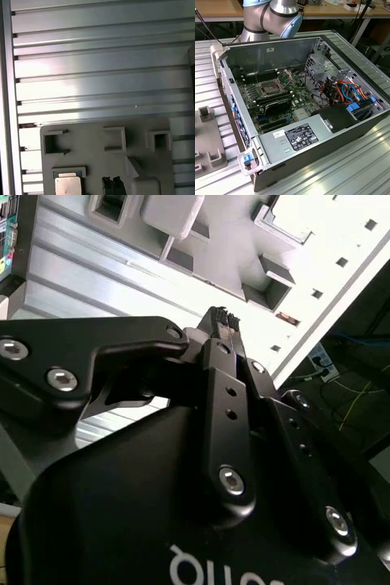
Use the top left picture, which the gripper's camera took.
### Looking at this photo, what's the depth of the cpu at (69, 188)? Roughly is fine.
about 34 centimeters

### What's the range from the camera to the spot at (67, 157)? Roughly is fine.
about 36 centimeters

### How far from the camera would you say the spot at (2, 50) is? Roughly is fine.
about 38 centimeters

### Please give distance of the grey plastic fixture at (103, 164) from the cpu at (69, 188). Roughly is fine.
about 7 centimeters

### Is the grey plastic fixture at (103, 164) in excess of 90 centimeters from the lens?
no

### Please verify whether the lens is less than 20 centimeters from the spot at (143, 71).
no

